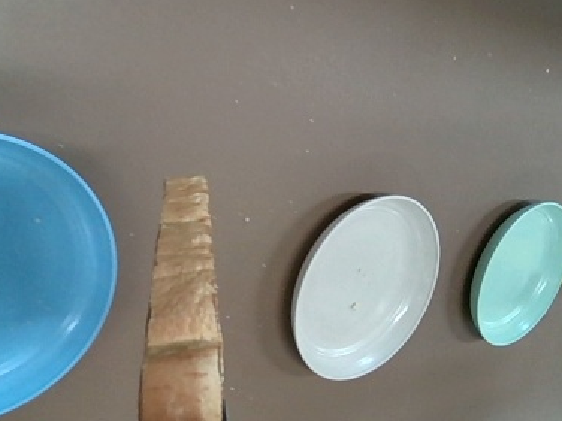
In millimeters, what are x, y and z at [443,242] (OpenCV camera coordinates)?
(181, 36, 675)

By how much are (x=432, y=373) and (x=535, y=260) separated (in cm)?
21.2

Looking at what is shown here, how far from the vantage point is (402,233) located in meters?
0.609

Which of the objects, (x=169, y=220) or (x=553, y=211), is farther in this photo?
(x=553, y=211)

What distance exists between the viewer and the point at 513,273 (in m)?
0.786

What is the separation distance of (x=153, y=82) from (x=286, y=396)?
1.144ft

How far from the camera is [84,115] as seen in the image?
0.377 m

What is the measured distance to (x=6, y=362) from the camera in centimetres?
38.2

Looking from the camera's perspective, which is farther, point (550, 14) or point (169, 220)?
point (550, 14)

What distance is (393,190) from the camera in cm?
59.4

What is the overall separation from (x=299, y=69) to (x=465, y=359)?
1.625ft

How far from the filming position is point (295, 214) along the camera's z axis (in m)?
0.521

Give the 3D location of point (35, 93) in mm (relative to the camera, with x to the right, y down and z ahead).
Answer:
(-156, -74, 353)

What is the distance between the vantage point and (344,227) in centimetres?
54.7

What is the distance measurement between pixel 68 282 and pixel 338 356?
31.0 cm

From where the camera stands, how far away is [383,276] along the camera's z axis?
61.6 centimetres

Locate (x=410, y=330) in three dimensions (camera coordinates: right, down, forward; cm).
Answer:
(14.0, 13.2, 65.0)

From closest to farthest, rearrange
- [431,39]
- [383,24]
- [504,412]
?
[383,24] → [431,39] → [504,412]

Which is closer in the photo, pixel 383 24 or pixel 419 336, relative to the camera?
pixel 383 24

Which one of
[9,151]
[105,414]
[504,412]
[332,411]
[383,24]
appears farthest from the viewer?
[504,412]

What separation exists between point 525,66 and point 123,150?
48.1 cm

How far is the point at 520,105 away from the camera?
688 millimetres

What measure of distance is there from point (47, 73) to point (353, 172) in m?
0.296
